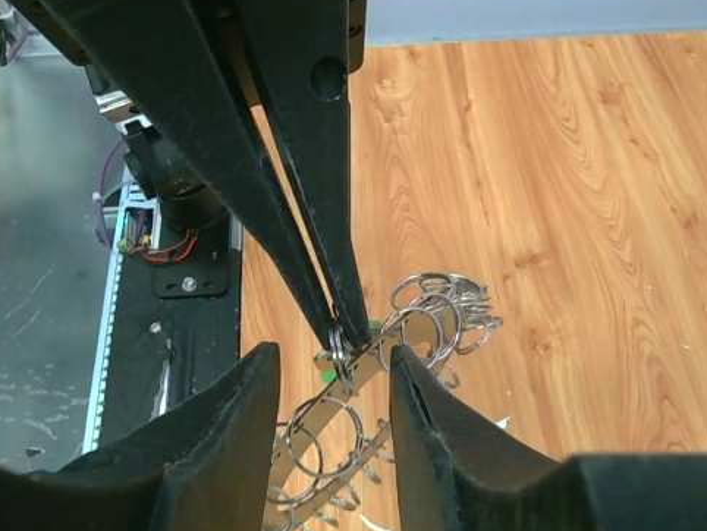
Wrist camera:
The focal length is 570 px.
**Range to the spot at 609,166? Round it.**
about 62 centimetres

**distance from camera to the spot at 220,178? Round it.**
about 12 centimetres

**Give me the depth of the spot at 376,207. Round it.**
about 60 centimetres

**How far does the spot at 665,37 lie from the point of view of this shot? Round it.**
about 73 centimetres

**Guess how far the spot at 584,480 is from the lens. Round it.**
about 3 centimetres

